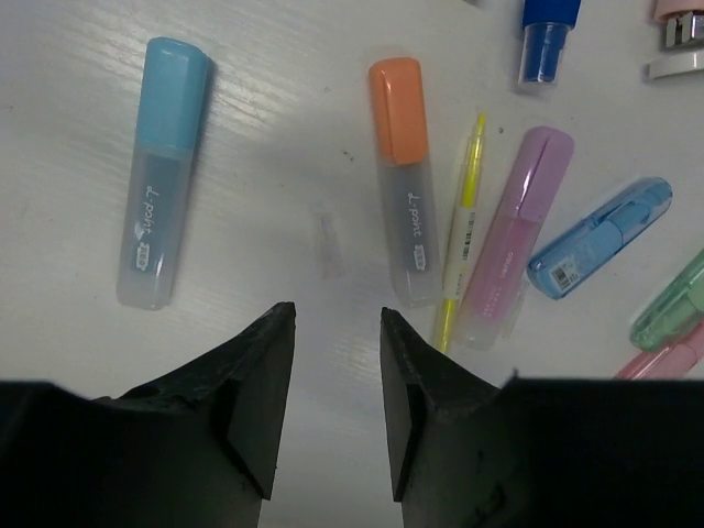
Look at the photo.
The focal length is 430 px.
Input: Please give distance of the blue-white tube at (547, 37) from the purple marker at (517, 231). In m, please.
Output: 0.086 m.
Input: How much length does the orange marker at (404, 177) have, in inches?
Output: 4.7 in.
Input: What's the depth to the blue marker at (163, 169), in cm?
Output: 18.2 cm.
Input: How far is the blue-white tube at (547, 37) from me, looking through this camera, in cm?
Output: 18.3 cm.
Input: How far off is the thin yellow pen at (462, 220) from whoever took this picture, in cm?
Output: 21.6 cm.
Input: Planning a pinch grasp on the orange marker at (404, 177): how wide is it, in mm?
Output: 24 mm.
